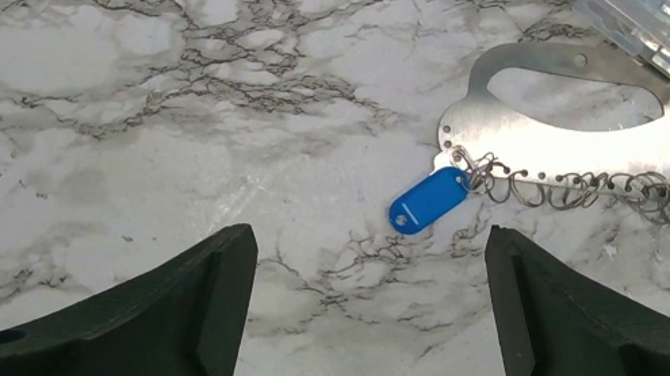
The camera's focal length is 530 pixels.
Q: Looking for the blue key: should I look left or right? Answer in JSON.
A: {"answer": "right"}
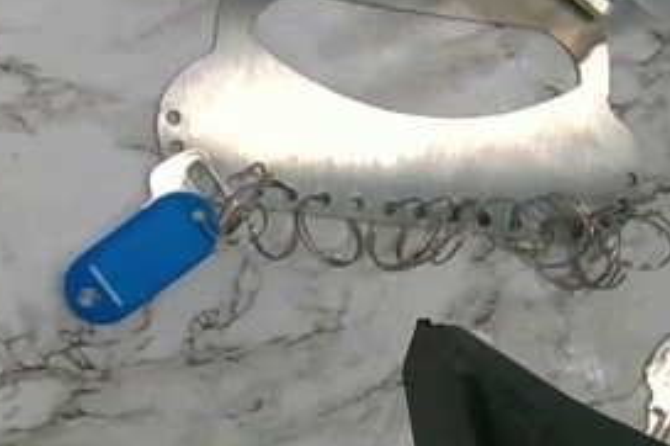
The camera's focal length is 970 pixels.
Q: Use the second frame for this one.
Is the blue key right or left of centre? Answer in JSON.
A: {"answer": "left"}
